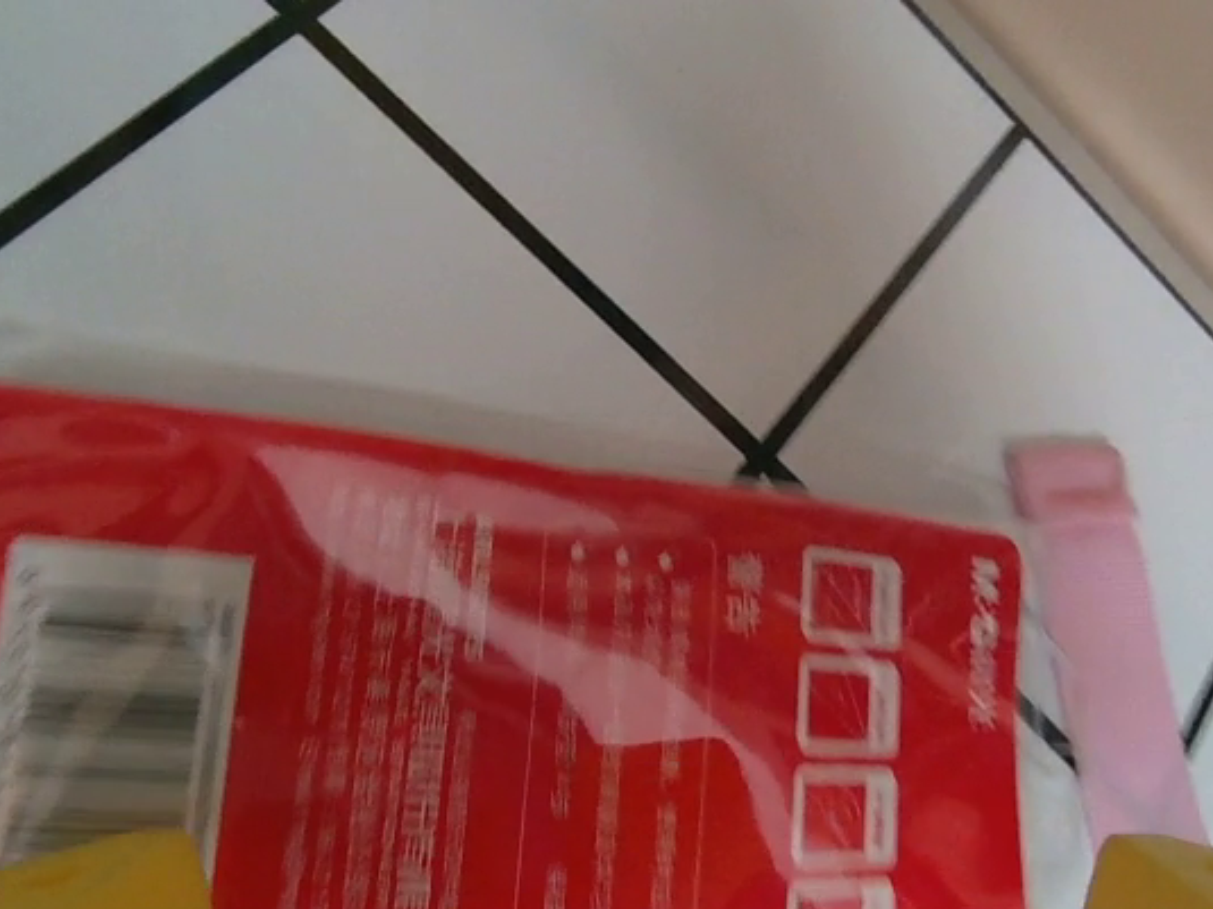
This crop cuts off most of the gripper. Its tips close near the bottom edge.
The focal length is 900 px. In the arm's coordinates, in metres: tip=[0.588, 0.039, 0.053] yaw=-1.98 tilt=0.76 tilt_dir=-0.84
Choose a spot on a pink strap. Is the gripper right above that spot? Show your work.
Pink strap: at (1105, 658)
Going straight down, the gripper lands at: (571, 849)
Error right in the picture: about 0.105 m
Error up in the picture: about 0.028 m
Picture right, in the arm's axes = (cos(yaw), sin(yaw)) = (cos(-1.98), sin(-1.98)) = (-0.398, -0.917)
Picture up, in the arm's axes = (-sin(yaw), cos(yaw)) = (0.917, -0.398)
Move = error right * picture right + error up * picture up = 0.105 * (-0.398, -0.917) + 0.028 * (0.917, -0.398) = (-0.016, -0.107) m
Target = tip + move = (0.588, 0.039) + (-0.016, -0.107) = (0.572, -0.068) m
Length of the move = sqrt((-0.016)^2 + (-0.107)^2) = 0.108 m
Lined up (within 0.02 m)? 0.108 >= 0.02, so no
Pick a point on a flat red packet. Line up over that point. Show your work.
Flat red packet: at (504, 726)
Going straight down, the gripper lands at: (571, 849)
Error right in the picture: about -0.009 m
Error up in the picture: about 0.016 m
Picture right, in the arm's axes = (cos(yaw), sin(yaw)) = (cos(-1.98), sin(-1.98)) = (-0.398, -0.917)
Picture up, in the arm's axes = (-sin(yaw), cos(yaw)) = (0.917, -0.398)
Move = error right * picture right + error up * picture up = -0.009 * (-0.398, -0.917) + 0.016 * (0.917, -0.398) = (0.018, 0.002) m
Target = tip + move = (0.588, 0.039) + (0.018, 0.002) = (0.606, 0.041) m
Length of the move = sqrt(0.018^2 + 0.002^2) = 0.018 m
Lined up to begin with (within 0.02 m)? 0.018 < 0.02, so yes
